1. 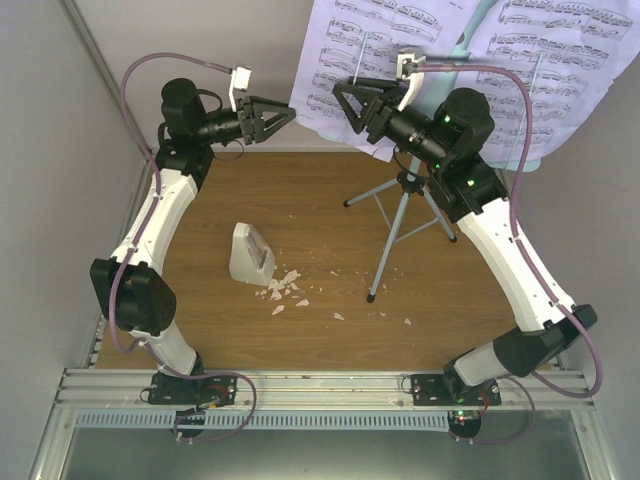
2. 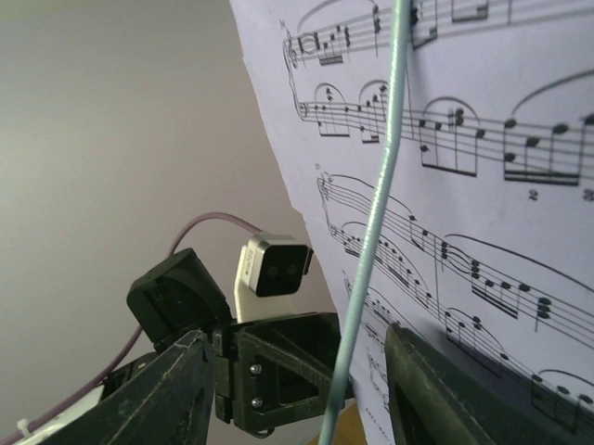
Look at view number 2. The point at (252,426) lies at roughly 9in from the camera.
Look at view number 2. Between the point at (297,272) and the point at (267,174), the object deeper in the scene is the point at (267,174).
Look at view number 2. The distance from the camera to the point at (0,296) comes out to 22in.
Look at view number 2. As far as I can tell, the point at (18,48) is 21in from the camera.
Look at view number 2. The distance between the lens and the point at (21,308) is 22in.
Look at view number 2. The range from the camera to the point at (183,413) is 3in.
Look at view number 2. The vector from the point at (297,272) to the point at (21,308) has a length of 21in.
